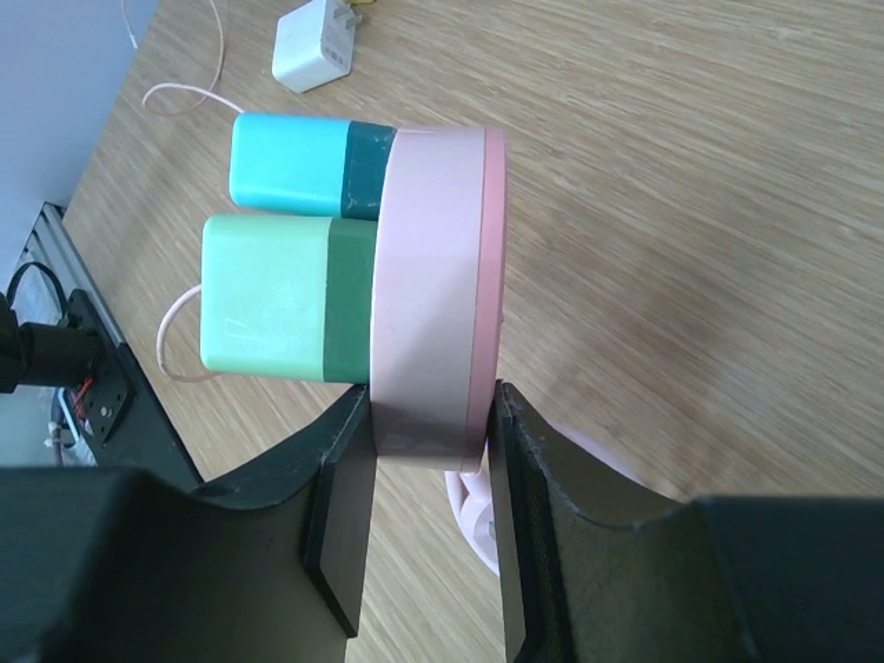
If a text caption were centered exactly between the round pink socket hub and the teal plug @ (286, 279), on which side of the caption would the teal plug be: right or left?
left
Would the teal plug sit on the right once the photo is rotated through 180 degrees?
yes
